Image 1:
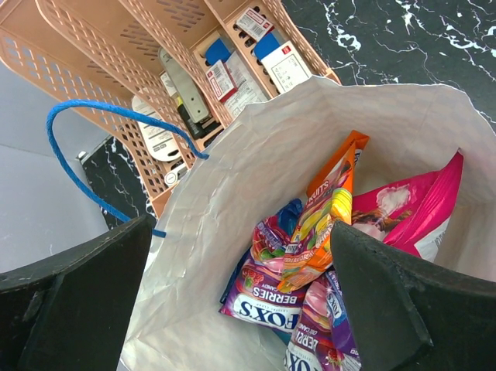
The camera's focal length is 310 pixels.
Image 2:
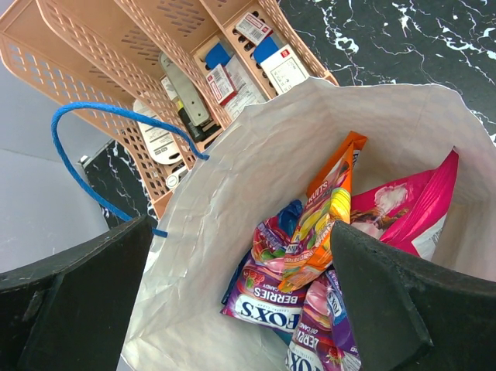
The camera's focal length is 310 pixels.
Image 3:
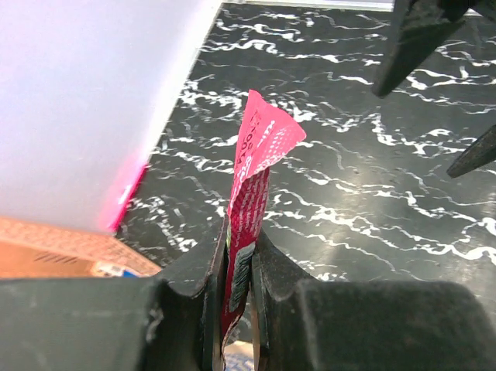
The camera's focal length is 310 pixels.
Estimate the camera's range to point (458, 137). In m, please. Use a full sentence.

Along the camera's viewing axis, point (458, 137) is 0.453 m out.

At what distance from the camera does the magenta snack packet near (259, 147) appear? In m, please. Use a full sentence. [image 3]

The camera depth at the magenta snack packet near (259, 147) is 0.094 m.

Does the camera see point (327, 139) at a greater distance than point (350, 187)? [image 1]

yes

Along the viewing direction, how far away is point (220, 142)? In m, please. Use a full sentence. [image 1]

Point (220, 142) appears at a camera distance of 0.241 m.

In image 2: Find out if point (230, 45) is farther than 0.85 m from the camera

no

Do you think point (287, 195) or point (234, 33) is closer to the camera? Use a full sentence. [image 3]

From the camera's viewpoint, the closer of point (287, 195) and point (234, 33) is point (287, 195).

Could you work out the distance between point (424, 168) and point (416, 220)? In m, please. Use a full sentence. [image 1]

The distance separating point (424, 168) and point (416, 220) is roughly 0.095 m.

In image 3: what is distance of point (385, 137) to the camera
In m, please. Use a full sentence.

Point (385, 137) sits 0.491 m from the camera.

